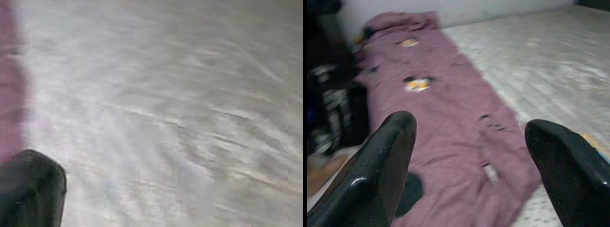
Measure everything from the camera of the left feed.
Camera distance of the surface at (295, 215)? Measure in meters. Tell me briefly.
Seen from the camera, the surface at (295, 215) lies at a depth of 0.651 m.

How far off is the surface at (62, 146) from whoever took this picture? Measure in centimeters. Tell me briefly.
The camera is separated from the surface at (62, 146) by 76.8 cm.

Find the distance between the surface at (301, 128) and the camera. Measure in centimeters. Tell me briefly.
The depth of the surface at (301, 128) is 86.6 cm.

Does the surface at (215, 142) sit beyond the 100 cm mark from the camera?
No.

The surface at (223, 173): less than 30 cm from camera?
No.

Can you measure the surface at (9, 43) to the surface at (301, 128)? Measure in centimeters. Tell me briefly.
distance from the surface at (9, 43) to the surface at (301, 128) is roughly 64.8 cm

